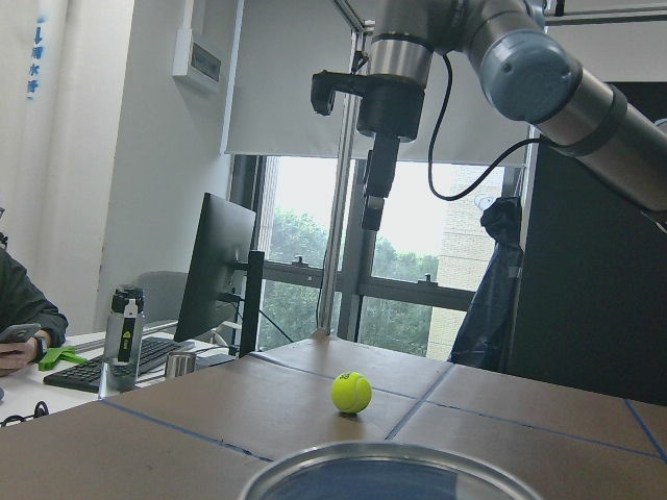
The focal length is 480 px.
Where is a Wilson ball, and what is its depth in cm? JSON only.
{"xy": [350, 388], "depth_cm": 77.3}
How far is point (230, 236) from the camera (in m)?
1.208
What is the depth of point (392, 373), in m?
1.095
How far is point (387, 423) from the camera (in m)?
0.775
